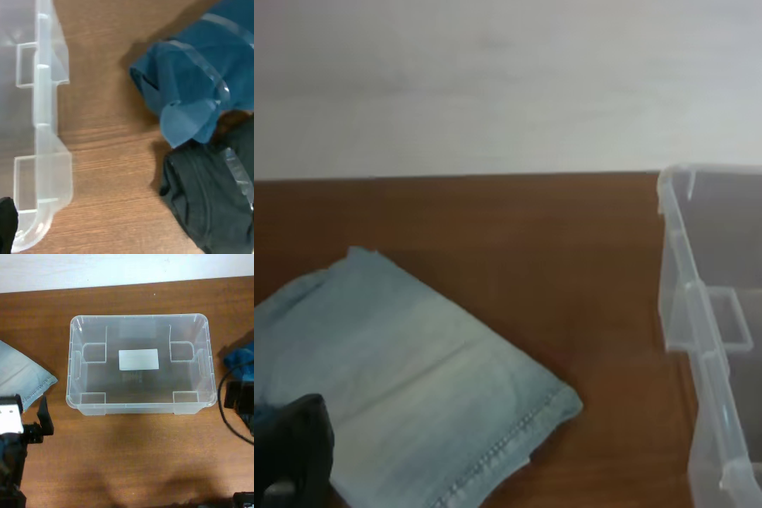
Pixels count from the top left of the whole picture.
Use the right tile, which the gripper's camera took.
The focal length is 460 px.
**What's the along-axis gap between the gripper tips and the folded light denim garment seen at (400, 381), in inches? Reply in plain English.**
The remaining forward travel before the fingers are even with the folded light denim garment seen at (400, 381) is 7.5 inches.

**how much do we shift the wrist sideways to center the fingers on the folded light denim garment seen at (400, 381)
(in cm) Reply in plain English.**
Measured sideways from the fingers, the position of the folded light denim garment seen at (400, 381) is 11.6 centimetres to the left.

